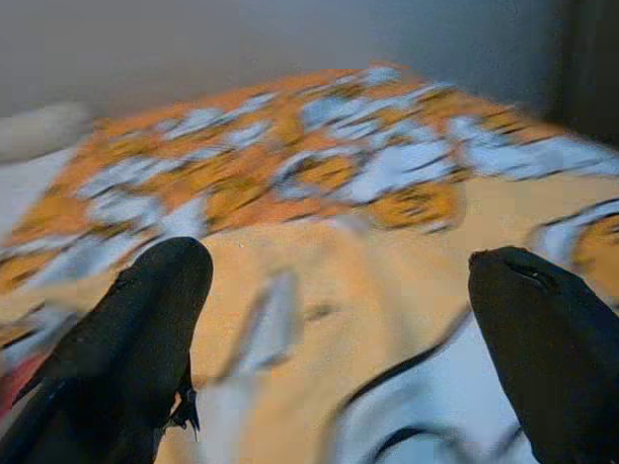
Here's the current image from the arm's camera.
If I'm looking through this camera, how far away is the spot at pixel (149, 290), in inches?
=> 2.9
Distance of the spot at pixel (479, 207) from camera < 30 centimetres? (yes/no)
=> No
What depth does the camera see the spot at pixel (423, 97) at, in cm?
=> 83.4
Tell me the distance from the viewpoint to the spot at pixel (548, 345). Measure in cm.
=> 7.2
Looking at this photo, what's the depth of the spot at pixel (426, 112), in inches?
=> 29.9
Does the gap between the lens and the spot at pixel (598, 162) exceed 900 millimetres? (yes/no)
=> No
